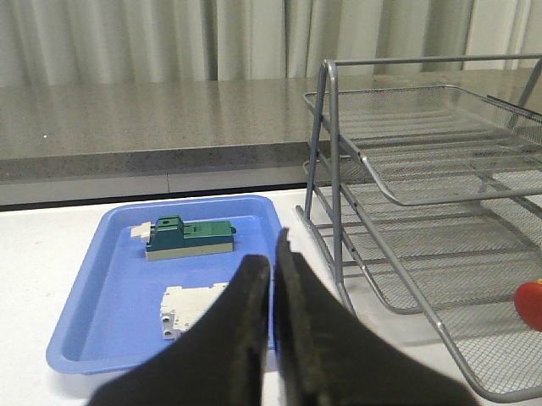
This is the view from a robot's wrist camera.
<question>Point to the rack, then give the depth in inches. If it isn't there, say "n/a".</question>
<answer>x=338, y=211, 19 inches</answer>
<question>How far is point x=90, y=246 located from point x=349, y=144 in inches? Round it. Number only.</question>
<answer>15</answer>
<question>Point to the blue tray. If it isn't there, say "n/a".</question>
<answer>x=94, y=331</answer>
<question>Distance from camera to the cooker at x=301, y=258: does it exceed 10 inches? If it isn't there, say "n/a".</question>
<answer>n/a</answer>
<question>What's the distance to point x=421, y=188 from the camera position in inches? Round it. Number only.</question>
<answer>17</answer>
